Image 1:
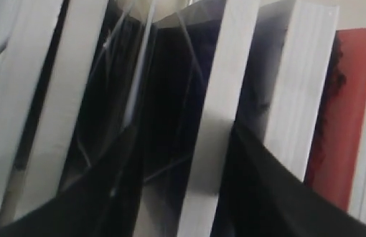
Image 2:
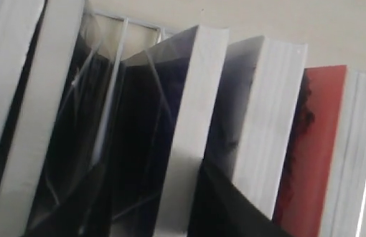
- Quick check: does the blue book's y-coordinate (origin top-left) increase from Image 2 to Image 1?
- no
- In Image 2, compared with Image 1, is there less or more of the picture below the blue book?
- less
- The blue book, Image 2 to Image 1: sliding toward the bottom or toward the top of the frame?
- toward the top
